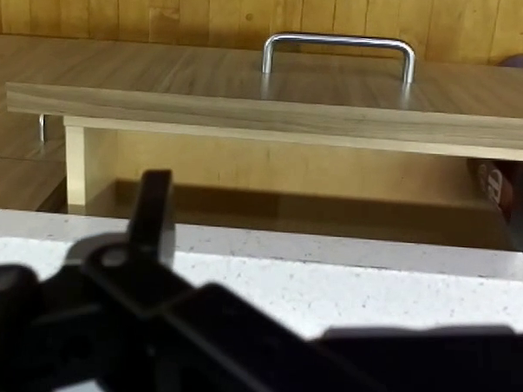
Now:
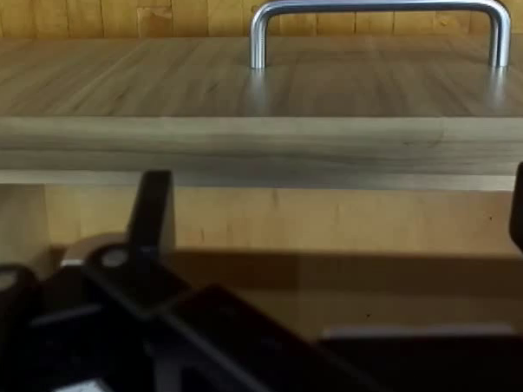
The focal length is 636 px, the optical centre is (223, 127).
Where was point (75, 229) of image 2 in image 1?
[134, 168]
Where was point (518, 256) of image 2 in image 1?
[416, 201]
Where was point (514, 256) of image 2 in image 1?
[414, 201]
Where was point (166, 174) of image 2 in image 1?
on the gripper
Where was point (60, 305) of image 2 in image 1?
on the gripper
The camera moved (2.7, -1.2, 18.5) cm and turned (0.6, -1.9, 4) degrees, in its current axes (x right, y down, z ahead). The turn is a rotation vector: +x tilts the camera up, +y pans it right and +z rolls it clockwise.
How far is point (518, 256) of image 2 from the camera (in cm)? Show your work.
Match in image 1: (416, 201)
Lens distortion: small
With the camera's turn undone = (416, 201) rotated by (-0.6, 1.9, -4) degrees = (445, 194)
Parallax in x = 445 - 518 = -73 px
Pixels from centre = 445 - 223 = 222 px
Depth = (focal length * move right - pixels from centre * move ahead) / parallax = (636 * 2.7 - 222 * 18.5) / (-73) = (1717.2 - 4107) / (-73) = -2389.8 / (-73) = 32.7 cm
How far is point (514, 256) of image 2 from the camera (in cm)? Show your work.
Match in image 1: (414, 201)
Lens distortion: small
With the camera's turn undone = (414, 201) rotated by (-0.6, 1.9, -4) degrees = (442, 194)
Parallax in x = 442 - 514 = -72 px
Pixels from centre = 442 - 223 = 219 px
Depth = (focal length * move right - pixels from centre * move ahead) / parallax = (636 * 2.7 - 219 * 18.5) / (-72) = (1717.2 - 4051.5) / (-72) = -2334.3 / (-72) = 32.4 cm
